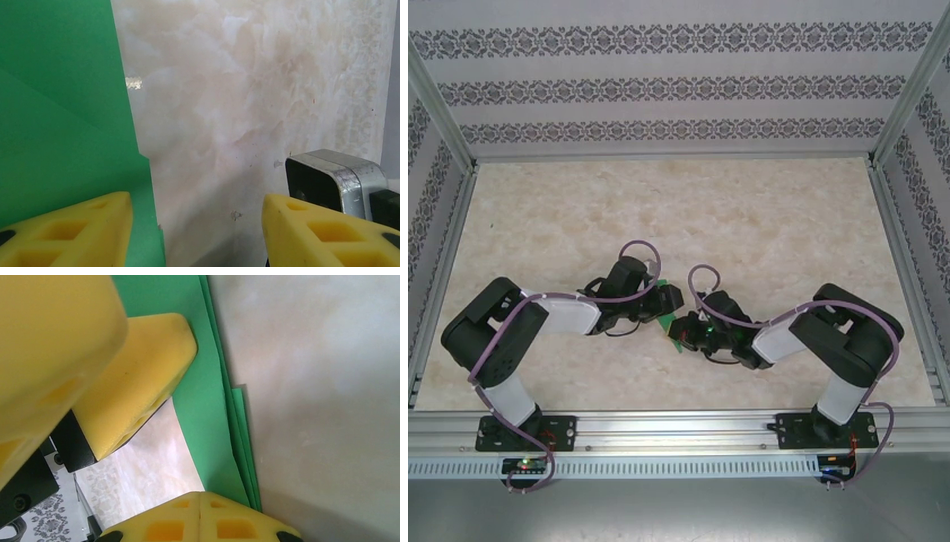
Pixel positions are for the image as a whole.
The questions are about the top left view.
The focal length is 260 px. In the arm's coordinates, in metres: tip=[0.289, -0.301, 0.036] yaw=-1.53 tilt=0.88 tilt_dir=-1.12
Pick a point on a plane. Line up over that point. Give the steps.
Plane: at (53, 114)
Spot straight below the gripper: (157, 187)
Error right in the picture ≈ -0.038 m
Error up in the picture ≈ 0.036 m
Picture right, in the arm's axes = (cos(yaw), sin(yaw)) = (cos(-1.53), sin(-1.53)) = (0.041, -0.999)
Picture up, in the arm's axes = (-sin(yaw), cos(yaw)) = (0.999, 0.041)
Move = error right × picture right + error up × picture up = -0.038 × (0.041, -0.999) + 0.036 × (0.999, 0.041) = (0.034, 0.039) m
Goal = tip + move = (0.289, -0.301) + (0.034, 0.039) = (0.323, -0.262) m
Distance to move = √(0.034² + 0.039²) = 0.052 m
Already lined up (within 0.02 m)? 0.052 ≥ 0.02, so no
